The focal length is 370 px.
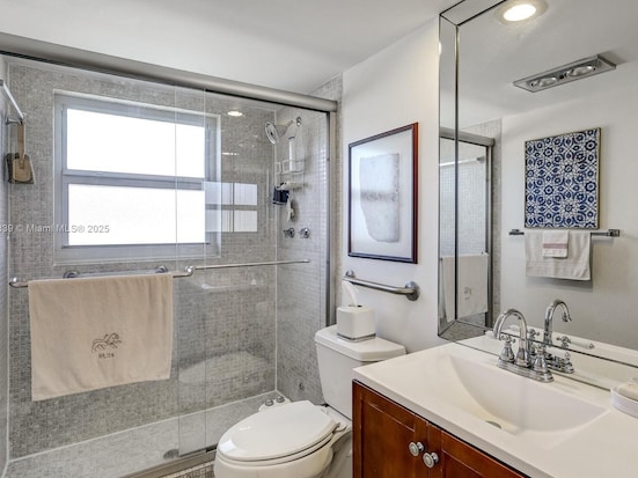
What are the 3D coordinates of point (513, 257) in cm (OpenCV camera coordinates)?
(72, 7, 136)

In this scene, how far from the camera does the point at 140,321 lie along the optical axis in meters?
1.75

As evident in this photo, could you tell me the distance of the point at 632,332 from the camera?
1.05 m

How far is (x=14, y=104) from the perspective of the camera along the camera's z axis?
1689 millimetres

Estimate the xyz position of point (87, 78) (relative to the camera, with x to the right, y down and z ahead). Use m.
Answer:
(-1.09, -0.76, 1.79)

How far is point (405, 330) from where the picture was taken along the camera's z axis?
1.77m

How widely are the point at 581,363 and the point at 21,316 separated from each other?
2.48 metres

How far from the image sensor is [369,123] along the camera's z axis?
1949 mm

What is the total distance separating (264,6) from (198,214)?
3.61ft

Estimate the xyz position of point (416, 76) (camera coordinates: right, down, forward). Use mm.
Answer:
(444, -738, 1669)

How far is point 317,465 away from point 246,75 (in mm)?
2052

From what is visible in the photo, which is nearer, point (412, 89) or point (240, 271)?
point (412, 89)

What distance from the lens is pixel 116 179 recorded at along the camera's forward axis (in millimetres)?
1982

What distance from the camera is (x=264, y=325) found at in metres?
2.44

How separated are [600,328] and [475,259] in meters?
0.48

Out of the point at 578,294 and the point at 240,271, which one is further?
the point at 240,271

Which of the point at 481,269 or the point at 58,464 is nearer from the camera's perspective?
the point at 481,269

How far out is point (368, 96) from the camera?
1952 mm

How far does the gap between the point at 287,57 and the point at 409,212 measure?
1052 mm

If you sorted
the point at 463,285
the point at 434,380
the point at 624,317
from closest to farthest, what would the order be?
1. the point at 624,317
2. the point at 434,380
3. the point at 463,285

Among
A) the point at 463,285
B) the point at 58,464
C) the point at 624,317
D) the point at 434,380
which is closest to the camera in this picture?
the point at 624,317

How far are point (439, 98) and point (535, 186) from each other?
56 cm

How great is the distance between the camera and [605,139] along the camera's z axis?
1.08 metres
